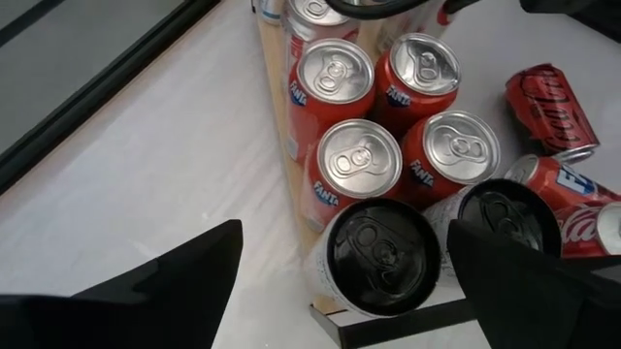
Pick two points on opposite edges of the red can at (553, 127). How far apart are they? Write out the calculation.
Physical span ≈ 12.3 cm
Edges: (525, 69), (571, 162)
Span in the image = √((571 - 525)² + (162 - 69)²) = 104 px
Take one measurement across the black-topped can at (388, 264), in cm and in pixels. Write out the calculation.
Physical span ≈ 5.6 cm
Edges: (327, 226), (431, 291)
Span in the image = √((431 - 327)² + (291 - 226)²) = 123 px
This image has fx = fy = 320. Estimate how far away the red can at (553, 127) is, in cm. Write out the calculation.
Distance = focal length · physical span / span in the image = 320 · 12.3 / 104 = 37.8 cm
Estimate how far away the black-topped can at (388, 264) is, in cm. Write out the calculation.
Distance = focal length · physical span / span in the image = 320 · 5.6 / 123 = 14.6 cm
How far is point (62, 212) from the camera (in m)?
0.324
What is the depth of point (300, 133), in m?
0.252
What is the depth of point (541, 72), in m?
0.371
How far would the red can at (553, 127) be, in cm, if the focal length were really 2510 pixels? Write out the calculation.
Distance = focal length · physical span / span in the image = 2510 · 12.3 / 104 = 296.9 cm
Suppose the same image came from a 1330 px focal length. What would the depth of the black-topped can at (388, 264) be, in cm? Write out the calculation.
Distance = focal length · physical span / span in the image = 1330 · 5.6 / 123 = 60.6 cm
